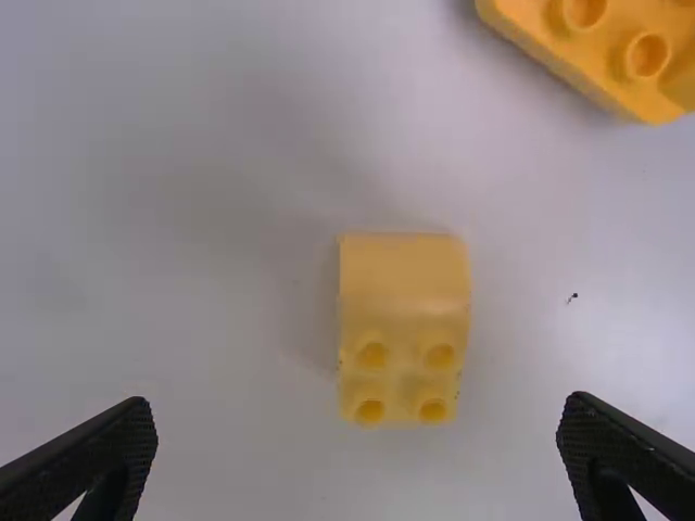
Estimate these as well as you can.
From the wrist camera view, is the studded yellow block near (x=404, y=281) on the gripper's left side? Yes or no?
no
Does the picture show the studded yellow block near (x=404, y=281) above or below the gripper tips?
above
